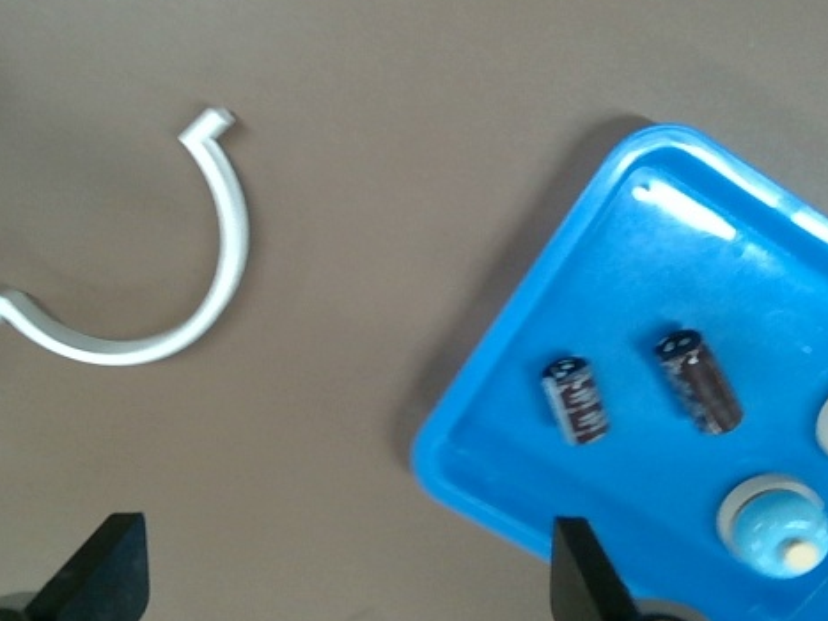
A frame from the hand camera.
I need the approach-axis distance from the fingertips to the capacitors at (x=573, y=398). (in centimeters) Something like 24.3 centimeters.
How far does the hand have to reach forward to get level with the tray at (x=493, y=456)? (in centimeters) About 28.2 centimeters.
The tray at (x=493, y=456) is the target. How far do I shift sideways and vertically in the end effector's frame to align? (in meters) The in-plane displacement from the gripper axis to the tray at (x=493, y=456) amounts to 0.076 meters to the right and 0.070 meters down.
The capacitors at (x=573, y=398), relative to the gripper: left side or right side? Hmm, right.
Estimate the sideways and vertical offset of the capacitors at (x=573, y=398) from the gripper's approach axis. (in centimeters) Move 11.8 centimeters to the right and 2.2 centimeters down.
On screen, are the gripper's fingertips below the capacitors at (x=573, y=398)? Yes.
